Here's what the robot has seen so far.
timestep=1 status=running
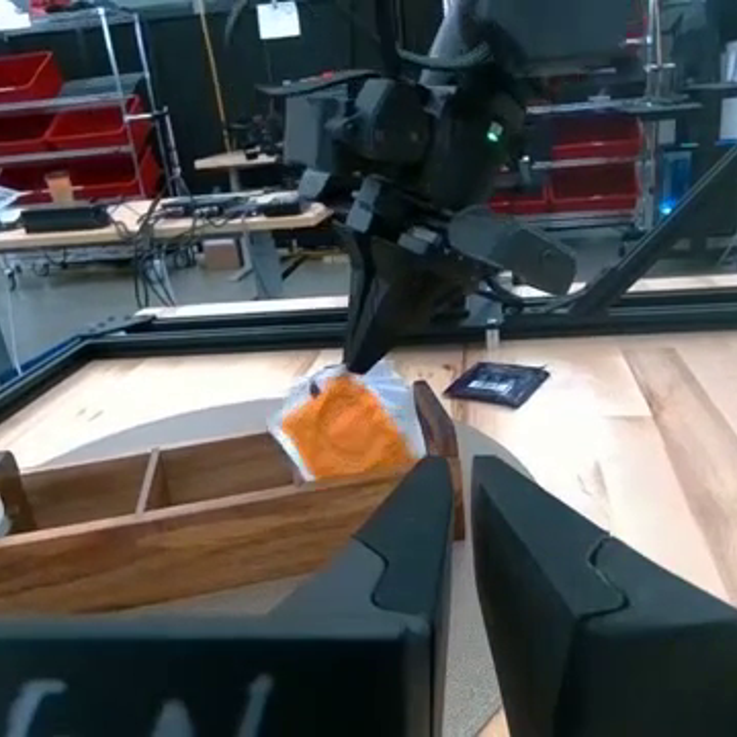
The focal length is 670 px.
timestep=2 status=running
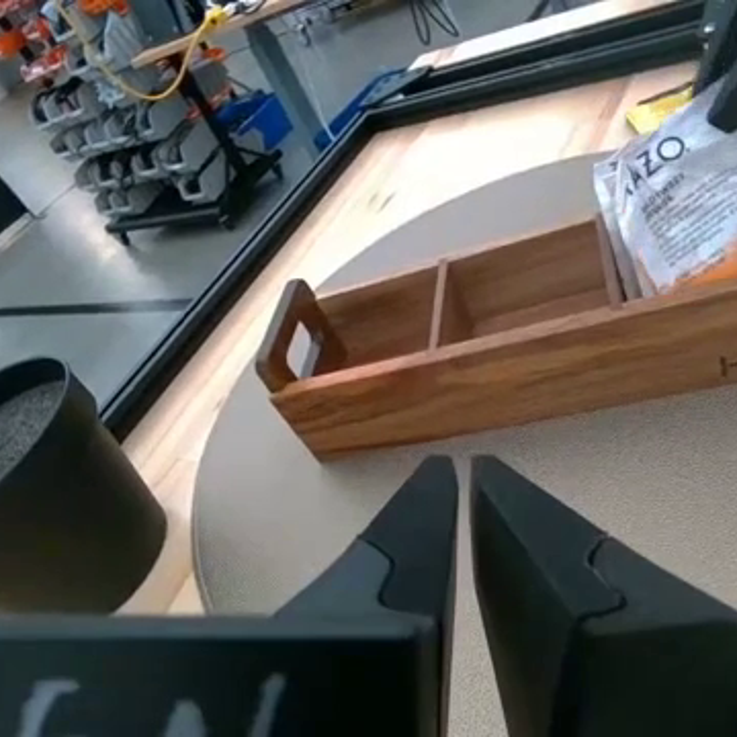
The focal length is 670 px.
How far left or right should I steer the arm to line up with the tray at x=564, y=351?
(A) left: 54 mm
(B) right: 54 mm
(B)
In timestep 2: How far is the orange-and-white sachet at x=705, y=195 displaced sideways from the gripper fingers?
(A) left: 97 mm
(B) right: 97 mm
(B)
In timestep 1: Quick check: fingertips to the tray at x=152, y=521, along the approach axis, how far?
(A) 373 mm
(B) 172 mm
(B)
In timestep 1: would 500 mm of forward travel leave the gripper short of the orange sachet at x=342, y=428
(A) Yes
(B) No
(B)
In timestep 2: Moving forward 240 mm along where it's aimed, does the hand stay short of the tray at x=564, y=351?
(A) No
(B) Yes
(A)
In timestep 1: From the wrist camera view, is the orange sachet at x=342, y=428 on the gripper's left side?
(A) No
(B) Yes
(B)
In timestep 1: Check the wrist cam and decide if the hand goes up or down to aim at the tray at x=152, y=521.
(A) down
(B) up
(A)
